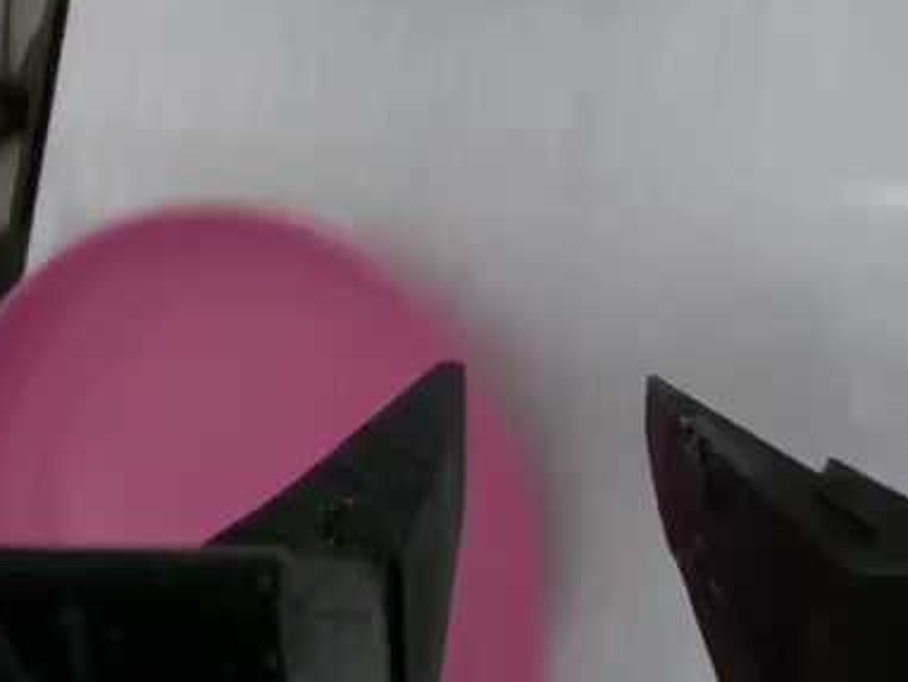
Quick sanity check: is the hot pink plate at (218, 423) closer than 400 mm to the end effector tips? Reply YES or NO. YES
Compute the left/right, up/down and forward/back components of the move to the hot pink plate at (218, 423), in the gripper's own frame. left: 91 mm, down: 80 mm, forward: 116 mm
